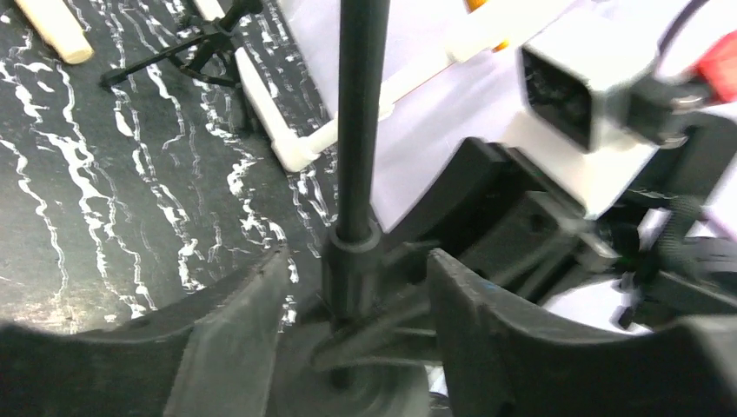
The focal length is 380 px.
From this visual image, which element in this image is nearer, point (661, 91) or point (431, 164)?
point (661, 91)

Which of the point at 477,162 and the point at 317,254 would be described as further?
the point at 317,254

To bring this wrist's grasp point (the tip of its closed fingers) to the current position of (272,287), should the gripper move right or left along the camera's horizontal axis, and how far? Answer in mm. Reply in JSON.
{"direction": "left", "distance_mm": 27}

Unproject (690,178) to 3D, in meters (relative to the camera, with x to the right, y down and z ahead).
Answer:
(0.167, -0.017, 0.188)

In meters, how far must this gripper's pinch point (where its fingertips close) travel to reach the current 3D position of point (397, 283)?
0.040

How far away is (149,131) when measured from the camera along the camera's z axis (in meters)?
0.388

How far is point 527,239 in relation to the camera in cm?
14.8

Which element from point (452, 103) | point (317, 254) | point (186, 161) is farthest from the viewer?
point (452, 103)

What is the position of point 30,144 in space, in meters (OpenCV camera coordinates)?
(-0.272, -0.055, 0.305)

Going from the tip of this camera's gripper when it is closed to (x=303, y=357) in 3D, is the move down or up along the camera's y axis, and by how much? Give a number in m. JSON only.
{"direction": "down", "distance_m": 0.069}

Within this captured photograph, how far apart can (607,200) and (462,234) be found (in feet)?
0.203

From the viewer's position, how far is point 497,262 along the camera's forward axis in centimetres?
15.3

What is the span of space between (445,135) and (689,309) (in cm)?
42.6

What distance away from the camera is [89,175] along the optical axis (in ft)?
1.081

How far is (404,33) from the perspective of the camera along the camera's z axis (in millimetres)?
590

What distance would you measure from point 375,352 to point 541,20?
0.462 m

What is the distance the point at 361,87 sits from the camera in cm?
9.8

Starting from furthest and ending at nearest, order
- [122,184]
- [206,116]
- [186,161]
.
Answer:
[206,116]
[186,161]
[122,184]

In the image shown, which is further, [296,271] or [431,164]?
[431,164]

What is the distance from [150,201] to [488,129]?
0.432m

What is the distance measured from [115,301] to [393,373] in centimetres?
23.9

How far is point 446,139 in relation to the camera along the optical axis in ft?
1.868

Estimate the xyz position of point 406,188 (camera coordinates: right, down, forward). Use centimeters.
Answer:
(7.4, -3.8, 62.2)

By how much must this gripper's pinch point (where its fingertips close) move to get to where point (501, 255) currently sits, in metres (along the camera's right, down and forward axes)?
(0.059, 0.000, 0.003)

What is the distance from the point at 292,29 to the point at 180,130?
0.362m

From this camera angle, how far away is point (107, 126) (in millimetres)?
358

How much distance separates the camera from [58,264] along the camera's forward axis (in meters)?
0.287
